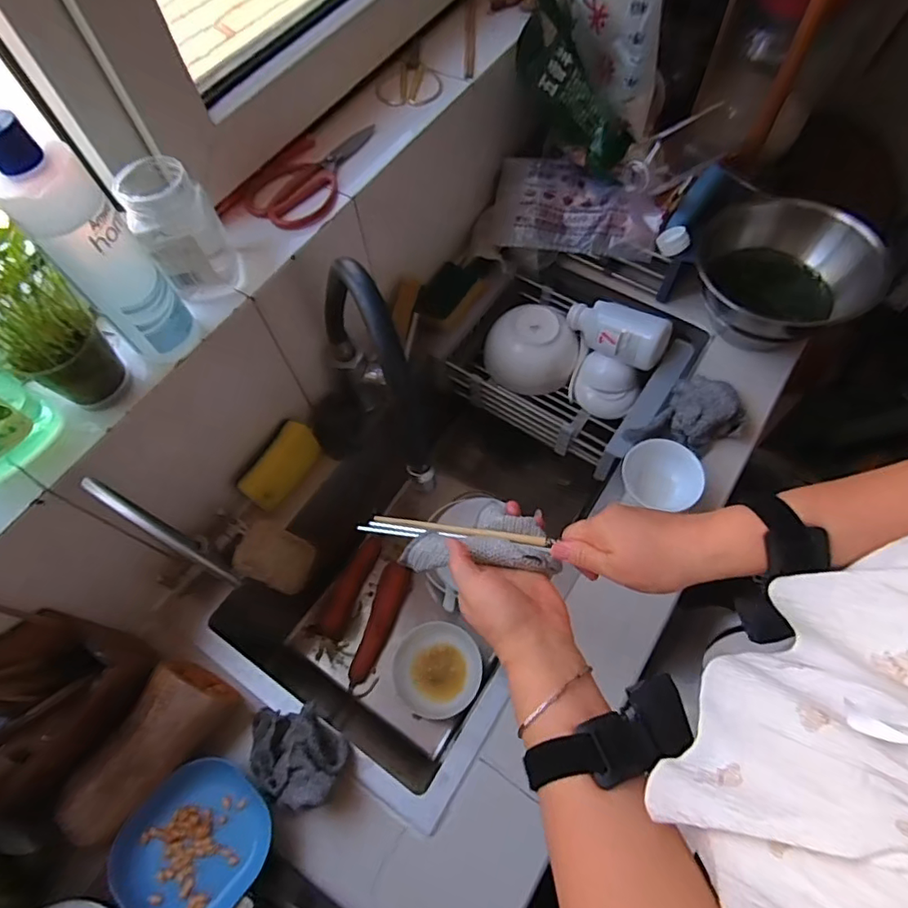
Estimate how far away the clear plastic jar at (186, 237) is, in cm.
52.4
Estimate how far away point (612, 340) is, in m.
0.775
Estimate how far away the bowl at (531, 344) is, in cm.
86.4
